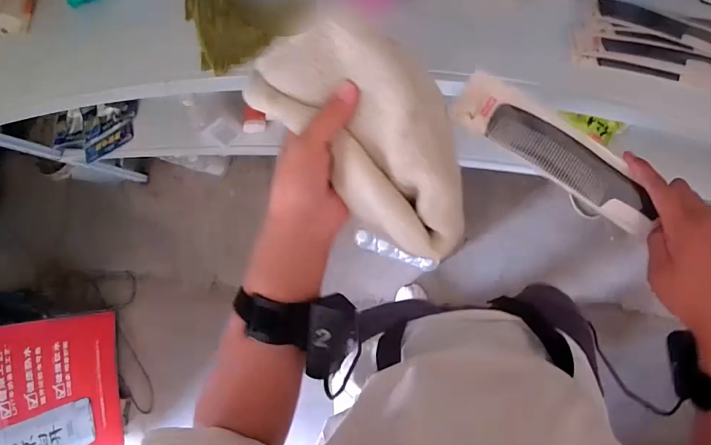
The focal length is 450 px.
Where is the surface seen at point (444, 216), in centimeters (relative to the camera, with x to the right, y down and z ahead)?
(6.5, -0.4, 32.7)

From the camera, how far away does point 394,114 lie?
12.29 inches

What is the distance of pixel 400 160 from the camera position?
326 millimetres

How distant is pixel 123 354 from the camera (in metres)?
1.504

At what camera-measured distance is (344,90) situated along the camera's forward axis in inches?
12.90

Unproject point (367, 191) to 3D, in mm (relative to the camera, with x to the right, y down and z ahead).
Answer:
(9, -23, 347)

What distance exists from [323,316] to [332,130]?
0.478 ft

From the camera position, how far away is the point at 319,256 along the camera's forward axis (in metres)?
0.373

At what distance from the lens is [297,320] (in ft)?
1.169

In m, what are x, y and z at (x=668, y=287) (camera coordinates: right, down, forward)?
(0.248, 0.046, 0.292)

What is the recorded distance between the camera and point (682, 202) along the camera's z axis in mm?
306

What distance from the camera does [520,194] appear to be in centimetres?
126.1

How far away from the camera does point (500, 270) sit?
1.322m
